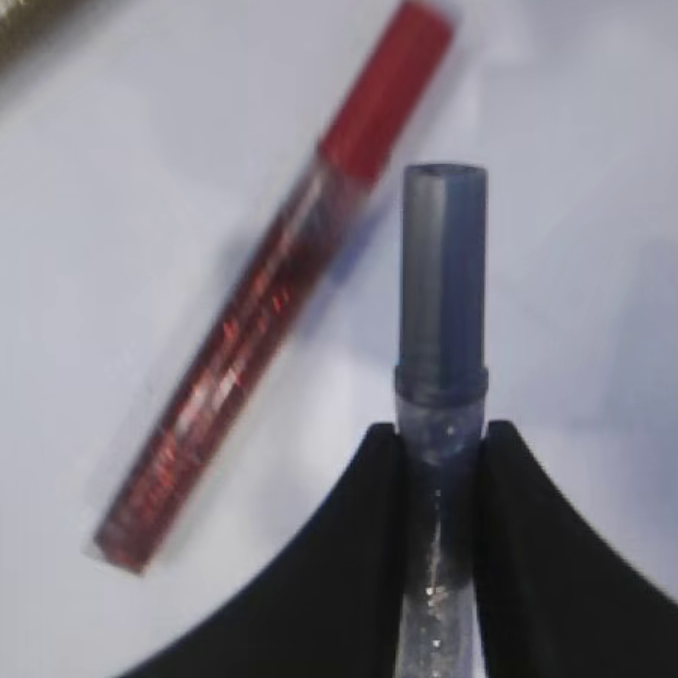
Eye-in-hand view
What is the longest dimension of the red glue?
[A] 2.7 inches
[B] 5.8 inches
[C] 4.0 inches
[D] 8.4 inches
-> [B] 5.8 inches
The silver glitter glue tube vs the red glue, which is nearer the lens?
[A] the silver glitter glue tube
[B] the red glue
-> [A] the silver glitter glue tube
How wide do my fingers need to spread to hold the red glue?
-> 0.6 inches
